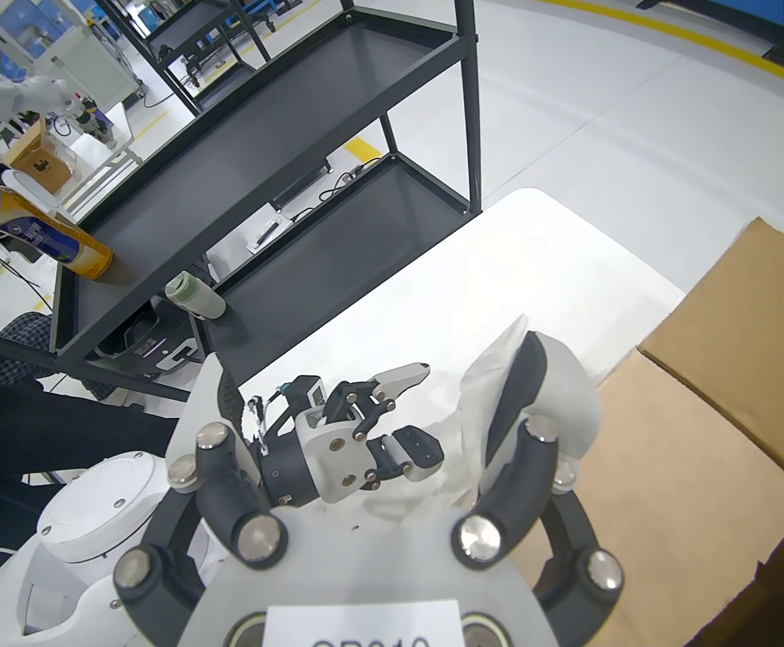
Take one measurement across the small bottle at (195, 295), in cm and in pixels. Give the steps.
True span ≈ 7.5 cm
Edge pixels: (188, 309), (204, 282)
Span in pixels = √((204 − 188)² + (309 − 282)²) = 31 px
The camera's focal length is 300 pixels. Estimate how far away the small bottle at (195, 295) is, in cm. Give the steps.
Distance = focal length × true span ÷ span in pixels = 300 × 7.5 ÷ 31 = 72.6 cm
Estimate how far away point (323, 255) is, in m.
0.780
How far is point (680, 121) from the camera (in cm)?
108.1
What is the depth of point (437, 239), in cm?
70.7
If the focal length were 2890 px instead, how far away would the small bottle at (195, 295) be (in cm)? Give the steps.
Distance = focal length × true span ÷ span in pixels = 2890 × 7.5 ÷ 31 = 699.2 cm
